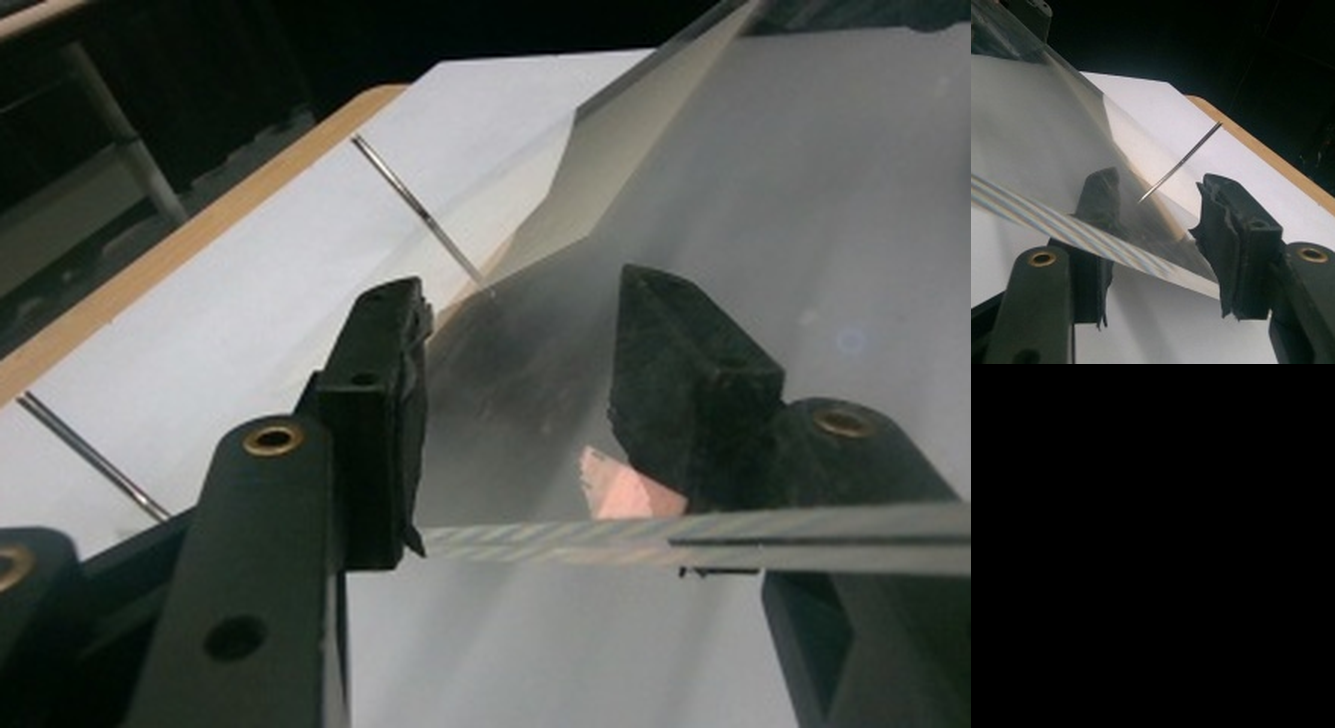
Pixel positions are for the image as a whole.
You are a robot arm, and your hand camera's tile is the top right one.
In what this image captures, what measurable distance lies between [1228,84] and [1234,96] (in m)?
0.072

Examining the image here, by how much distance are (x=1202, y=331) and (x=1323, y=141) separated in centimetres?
186.2

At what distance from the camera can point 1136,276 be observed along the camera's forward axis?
0.245 meters

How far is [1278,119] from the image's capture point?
1.668m

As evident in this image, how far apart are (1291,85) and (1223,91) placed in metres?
0.315

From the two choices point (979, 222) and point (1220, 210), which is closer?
point (1220, 210)

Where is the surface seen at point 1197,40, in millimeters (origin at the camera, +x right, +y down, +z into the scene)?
(185, -595, 1398)

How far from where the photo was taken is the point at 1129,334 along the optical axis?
20.6cm

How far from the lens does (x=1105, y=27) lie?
120.9cm

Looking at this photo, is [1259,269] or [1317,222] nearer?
[1259,269]

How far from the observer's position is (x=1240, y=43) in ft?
4.768

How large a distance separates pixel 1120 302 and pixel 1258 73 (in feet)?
5.093

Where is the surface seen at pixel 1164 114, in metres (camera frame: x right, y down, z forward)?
(0.017, -0.109, 0.537)

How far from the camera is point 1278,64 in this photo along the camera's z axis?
157.6 cm

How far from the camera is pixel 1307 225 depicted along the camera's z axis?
394mm

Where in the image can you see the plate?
(994, 128)

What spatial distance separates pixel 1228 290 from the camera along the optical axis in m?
0.086

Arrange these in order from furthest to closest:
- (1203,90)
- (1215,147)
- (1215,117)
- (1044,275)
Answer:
(1203,90) > (1215,117) > (1215,147) > (1044,275)
